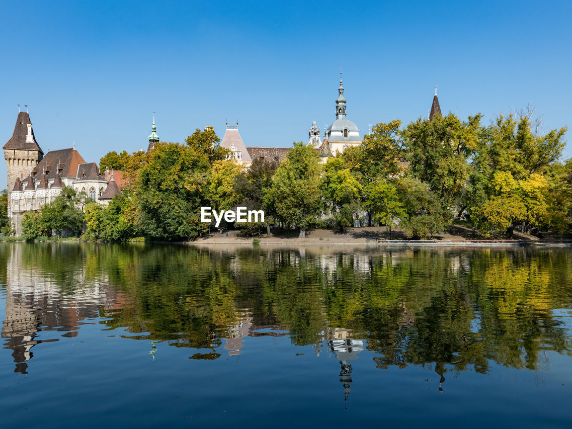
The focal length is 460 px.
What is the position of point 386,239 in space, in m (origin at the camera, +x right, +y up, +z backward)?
(13.43, -3.36, -61.61)

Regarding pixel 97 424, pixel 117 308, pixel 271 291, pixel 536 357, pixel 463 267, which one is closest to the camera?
pixel 97 424

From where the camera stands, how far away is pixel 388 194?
60.9m

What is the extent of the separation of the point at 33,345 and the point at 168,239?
6182cm

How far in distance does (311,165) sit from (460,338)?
5539 centimetres

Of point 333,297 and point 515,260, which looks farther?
point 515,260

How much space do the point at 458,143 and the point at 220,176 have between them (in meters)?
34.1

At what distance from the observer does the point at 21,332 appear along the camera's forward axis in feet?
43.4

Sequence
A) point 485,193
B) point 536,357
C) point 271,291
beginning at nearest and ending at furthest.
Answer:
1. point 536,357
2. point 271,291
3. point 485,193

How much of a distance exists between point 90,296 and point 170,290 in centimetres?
327

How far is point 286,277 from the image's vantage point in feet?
81.4

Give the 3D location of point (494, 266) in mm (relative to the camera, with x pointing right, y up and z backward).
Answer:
(13402, -3359, -29690)

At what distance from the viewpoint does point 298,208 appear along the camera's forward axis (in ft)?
216

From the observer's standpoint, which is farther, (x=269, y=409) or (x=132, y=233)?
(x=132, y=233)

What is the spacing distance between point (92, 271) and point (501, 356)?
2560 cm

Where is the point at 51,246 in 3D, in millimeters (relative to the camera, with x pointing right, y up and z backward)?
(-32698, -4490, -63982)

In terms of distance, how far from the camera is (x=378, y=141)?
65.7 metres

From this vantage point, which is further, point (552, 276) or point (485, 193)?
point (485, 193)

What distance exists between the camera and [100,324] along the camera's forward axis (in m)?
14.1

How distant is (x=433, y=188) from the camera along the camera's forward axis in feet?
198

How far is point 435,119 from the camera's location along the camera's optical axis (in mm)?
59223

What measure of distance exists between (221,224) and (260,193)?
9.73 meters

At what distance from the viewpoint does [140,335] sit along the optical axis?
41.6 feet
